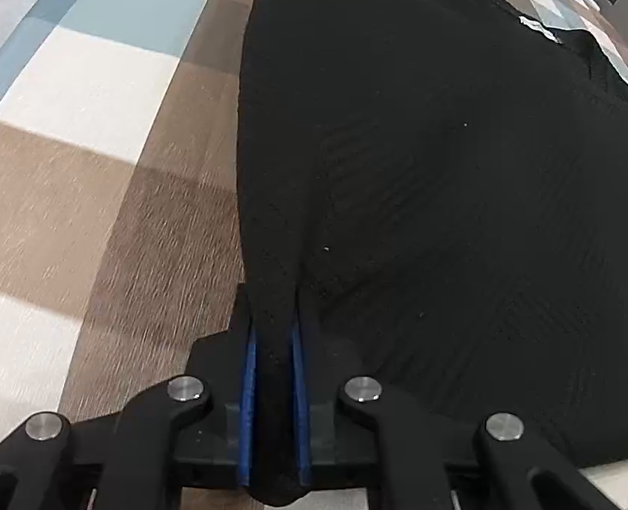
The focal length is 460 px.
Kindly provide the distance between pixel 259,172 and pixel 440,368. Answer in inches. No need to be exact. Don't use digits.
four inches
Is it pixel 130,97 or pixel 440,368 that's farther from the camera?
pixel 130,97
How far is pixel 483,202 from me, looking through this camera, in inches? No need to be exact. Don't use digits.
eight inches
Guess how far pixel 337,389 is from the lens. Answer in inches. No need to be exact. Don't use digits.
three inches
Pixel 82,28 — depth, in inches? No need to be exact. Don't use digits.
eight inches
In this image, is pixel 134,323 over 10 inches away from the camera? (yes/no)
no
